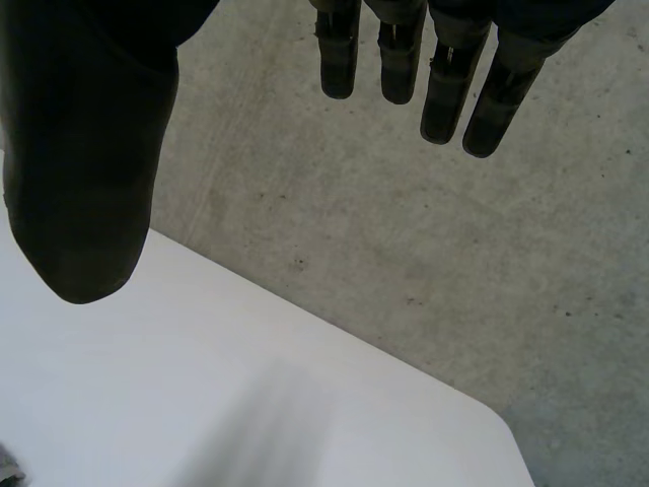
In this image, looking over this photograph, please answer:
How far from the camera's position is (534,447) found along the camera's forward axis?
706 mm

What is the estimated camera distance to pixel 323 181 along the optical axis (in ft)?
2.22

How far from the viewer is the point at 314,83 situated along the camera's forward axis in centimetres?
64.6

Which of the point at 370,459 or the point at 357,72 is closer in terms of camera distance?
the point at 370,459

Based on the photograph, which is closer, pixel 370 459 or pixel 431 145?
pixel 370 459

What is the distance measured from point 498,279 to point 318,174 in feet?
1.13

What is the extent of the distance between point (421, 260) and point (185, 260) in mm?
407

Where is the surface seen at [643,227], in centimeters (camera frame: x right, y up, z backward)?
(49.4, 1.9, -60.6)

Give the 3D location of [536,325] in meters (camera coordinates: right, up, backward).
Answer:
(0.361, -0.142, -0.663)

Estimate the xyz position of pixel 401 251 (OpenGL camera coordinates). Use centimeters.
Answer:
(13.6, -1.9, -67.7)

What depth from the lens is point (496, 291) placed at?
663 millimetres

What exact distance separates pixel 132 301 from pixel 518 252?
583 millimetres

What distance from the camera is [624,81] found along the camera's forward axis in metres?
0.57

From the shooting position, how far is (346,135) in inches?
25.76

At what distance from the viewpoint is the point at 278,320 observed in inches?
25.49

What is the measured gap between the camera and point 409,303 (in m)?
0.69

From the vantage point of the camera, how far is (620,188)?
0.60 m

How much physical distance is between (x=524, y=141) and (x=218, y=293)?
0.53 metres

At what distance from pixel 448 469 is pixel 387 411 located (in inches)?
3.91

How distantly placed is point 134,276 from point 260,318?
19.5 cm
